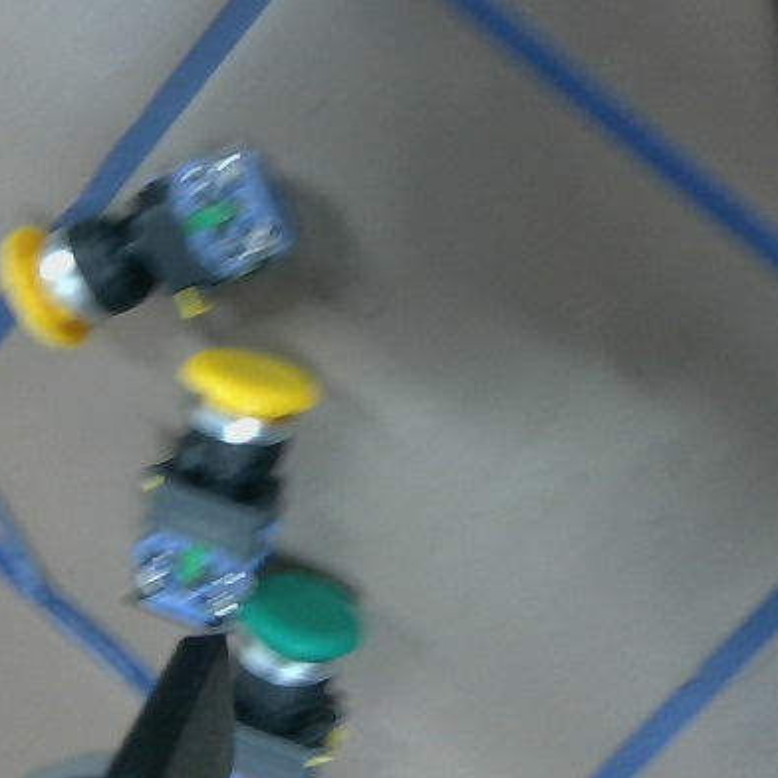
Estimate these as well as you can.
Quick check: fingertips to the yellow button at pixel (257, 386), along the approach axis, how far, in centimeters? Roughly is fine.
approximately 12cm
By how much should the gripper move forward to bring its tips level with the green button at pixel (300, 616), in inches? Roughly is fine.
approximately 5in
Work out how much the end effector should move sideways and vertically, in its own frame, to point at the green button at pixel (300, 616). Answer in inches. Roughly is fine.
left 2in / down 2in
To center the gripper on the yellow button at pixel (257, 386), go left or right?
left
